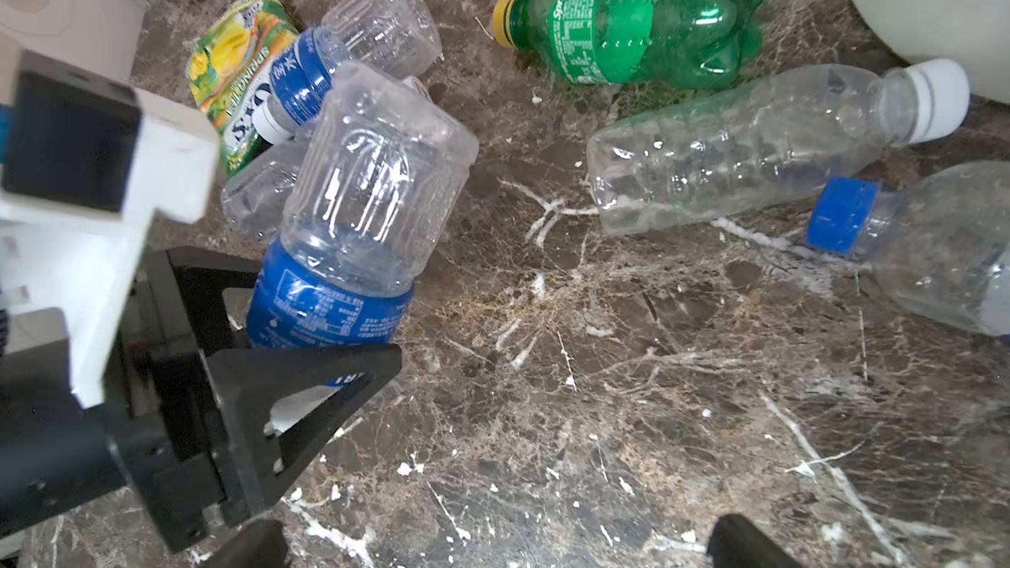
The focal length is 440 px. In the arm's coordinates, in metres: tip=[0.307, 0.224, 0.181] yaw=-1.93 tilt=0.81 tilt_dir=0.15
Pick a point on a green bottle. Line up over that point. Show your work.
Green bottle: at (628, 14)
Where the gripper would land: (631, 450)
Gap right in the picture ≈ 0.023 m
Gap up in the picture ≈ 0.202 m
Picture right, in the arm's axes = (cos(yaw), sin(yaw)) = (cos(-1.93), sin(-1.93)) = (-0.352, -0.936)
Picture up, in the arm's axes = (-sin(yaw), cos(yaw)) = (0.936, -0.352)
Move = gap right × picture right + gap up × picture up = 0.023 × (-0.352, -0.936) + 0.202 × (0.936, -0.352) = (0.181, -0.093) m
Goal = tip + move = (0.307, 0.224) + (0.181, -0.093) = (0.488, 0.131) m
Distance to move = √(0.181² + (-0.093)²) = 0.203 m
Lined up already (within 0.02 m)? 0.203 ≥ 0.02, so no
